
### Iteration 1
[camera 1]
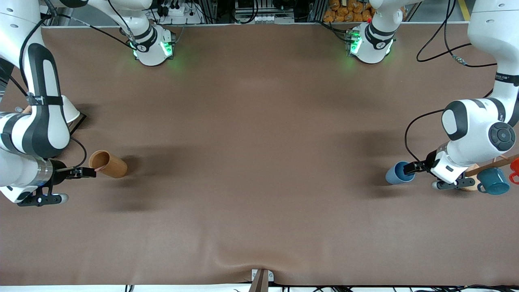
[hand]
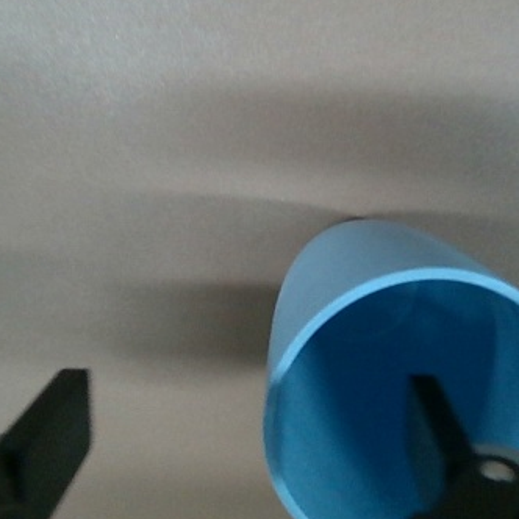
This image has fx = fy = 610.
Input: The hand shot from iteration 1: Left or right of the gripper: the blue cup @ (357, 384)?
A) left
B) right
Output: B

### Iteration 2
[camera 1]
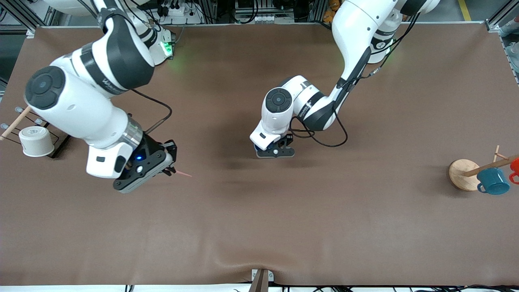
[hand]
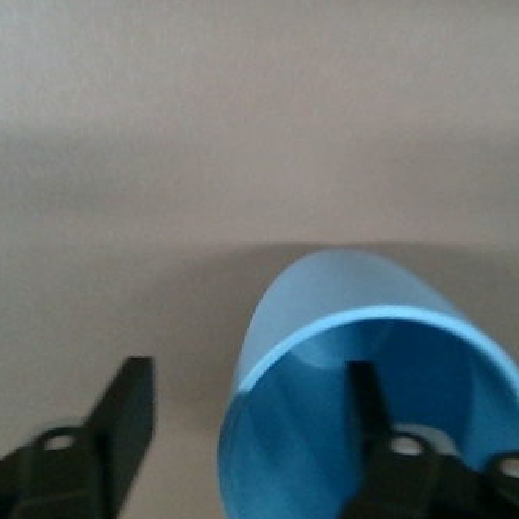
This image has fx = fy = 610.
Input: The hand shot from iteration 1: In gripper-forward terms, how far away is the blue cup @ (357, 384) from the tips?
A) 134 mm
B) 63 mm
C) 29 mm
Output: B
